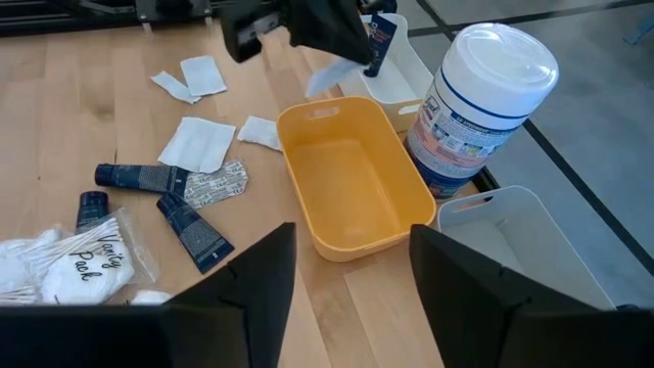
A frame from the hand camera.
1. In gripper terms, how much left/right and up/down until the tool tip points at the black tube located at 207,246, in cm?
14.9 centimetres left / 15.3 centimetres down.
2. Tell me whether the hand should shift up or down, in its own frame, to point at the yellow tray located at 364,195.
Down.
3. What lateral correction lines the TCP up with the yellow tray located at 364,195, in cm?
4.2 centimetres right.
